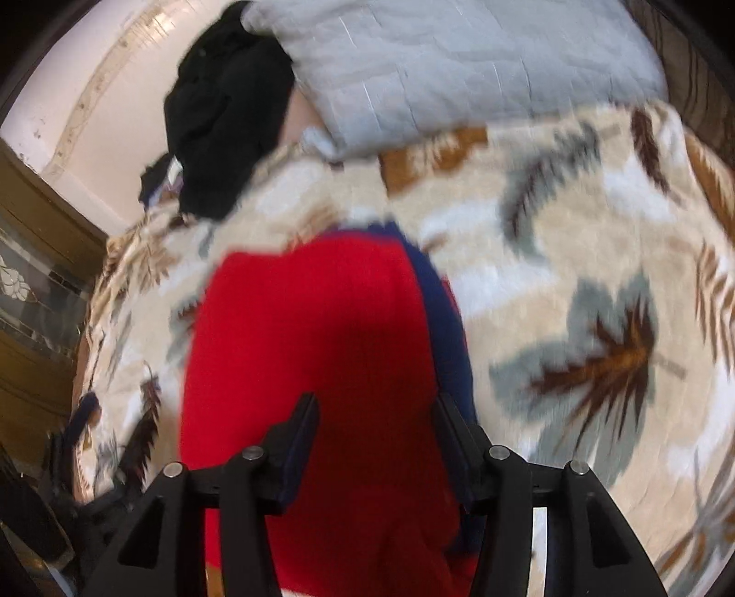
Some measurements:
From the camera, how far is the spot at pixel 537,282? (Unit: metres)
That's 0.172 metres.
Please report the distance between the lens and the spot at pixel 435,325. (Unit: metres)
I'd say 0.145 metres.
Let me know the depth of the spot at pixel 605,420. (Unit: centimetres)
Its depth is about 12.1 centimetres.
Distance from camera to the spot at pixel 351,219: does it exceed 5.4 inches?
yes
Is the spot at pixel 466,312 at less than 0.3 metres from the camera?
yes
